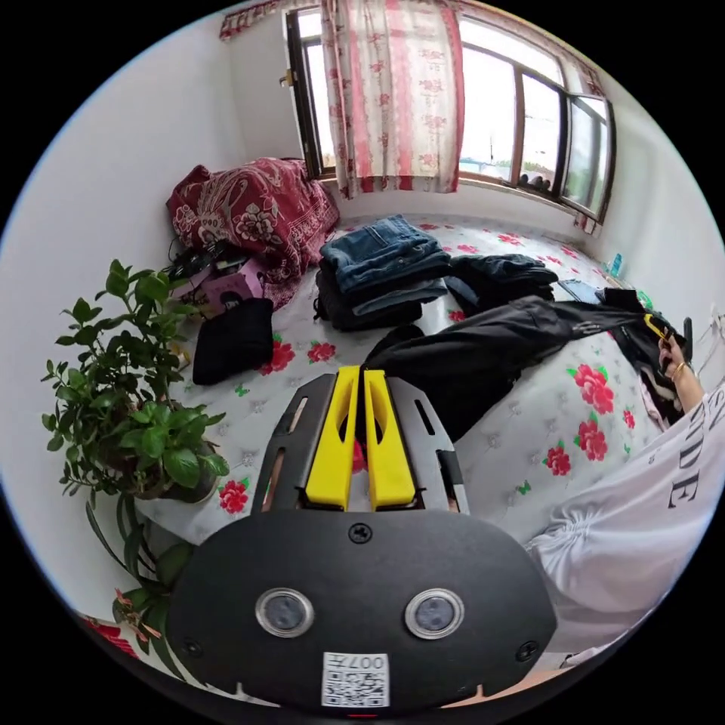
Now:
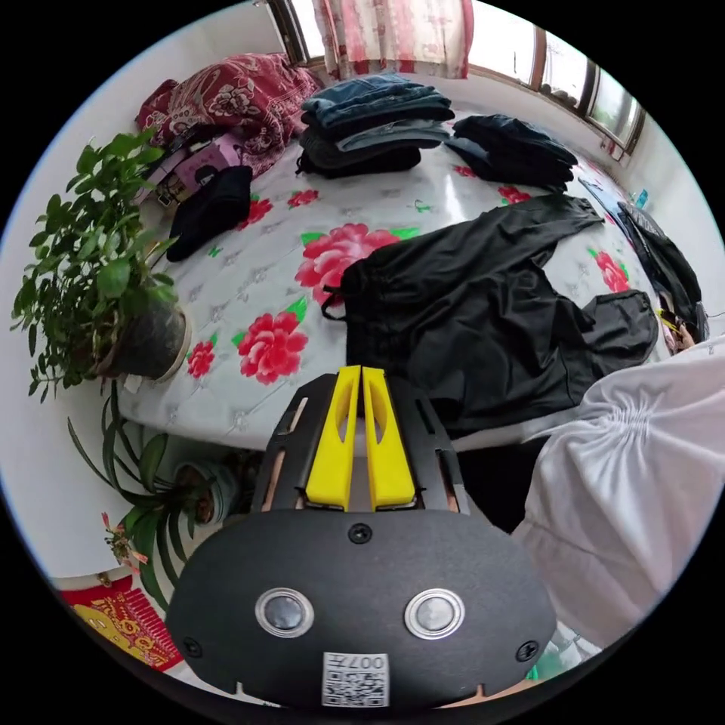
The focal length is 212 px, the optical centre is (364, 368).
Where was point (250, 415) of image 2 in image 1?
hidden
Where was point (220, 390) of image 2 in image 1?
hidden
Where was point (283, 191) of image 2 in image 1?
[303, 338]
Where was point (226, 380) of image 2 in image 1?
hidden
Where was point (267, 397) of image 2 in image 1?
hidden
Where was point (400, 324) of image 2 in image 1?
hidden
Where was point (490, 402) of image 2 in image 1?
hidden
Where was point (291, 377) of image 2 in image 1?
hidden
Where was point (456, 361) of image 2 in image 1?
hidden
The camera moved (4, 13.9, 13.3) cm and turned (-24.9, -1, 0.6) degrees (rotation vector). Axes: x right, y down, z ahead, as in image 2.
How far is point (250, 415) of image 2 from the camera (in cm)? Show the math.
In image 1: hidden, so can't triangulate
Depth by eye ≈ 33.8 cm
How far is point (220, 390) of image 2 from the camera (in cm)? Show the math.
In image 1: hidden, so can't triangulate
Depth by eye ≈ 35.4 cm
